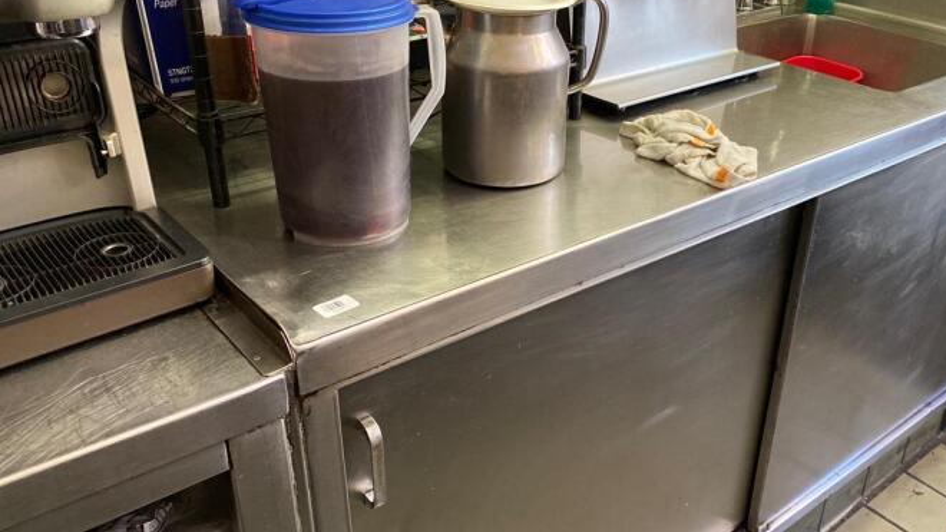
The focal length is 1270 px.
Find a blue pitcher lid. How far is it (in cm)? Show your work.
Location: (326, 7)
Edges: (235, 5), (414, 9)
Size in pixels = √((414 − 235)² + (9 − 5)²) = 179 px
True size ≈ 17.1 cm
Depth = focal length × true size ÷ size in pixels = 1270 × 17.1 ÷ 179 = 121.3 cm
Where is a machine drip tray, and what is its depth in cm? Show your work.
Location: (674, 81)
Edges: (586, 98), (776, 60)
Size in pixels = √((776 − 586)² + (98 − 60)²) = 194 px
True size ≈ 26.5 cm
Depth = focal length × true size ÷ size in pixels = 1270 × 26.5 ÷ 194 = 173.5 cm
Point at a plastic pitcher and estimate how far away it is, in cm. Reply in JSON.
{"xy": [340, 103], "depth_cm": 122.3}
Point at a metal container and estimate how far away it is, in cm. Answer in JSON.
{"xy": [509, 81], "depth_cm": 137.2}
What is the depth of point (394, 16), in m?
1.229
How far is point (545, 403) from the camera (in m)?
1.412
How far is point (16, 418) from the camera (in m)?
1.067
